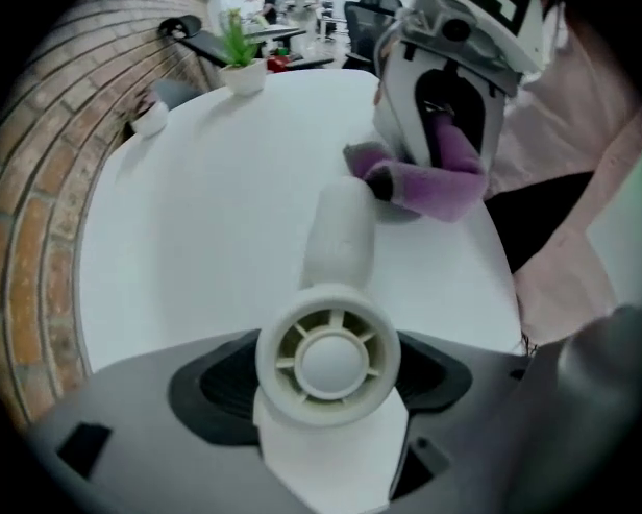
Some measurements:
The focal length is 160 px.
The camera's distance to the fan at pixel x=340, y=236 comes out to 10.8 centimeters.
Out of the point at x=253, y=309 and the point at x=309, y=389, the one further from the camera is the point at x=253, y=309.
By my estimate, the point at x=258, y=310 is 10.8 centimeters from the camera.
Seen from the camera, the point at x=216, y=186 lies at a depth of 12.3 centimeters.
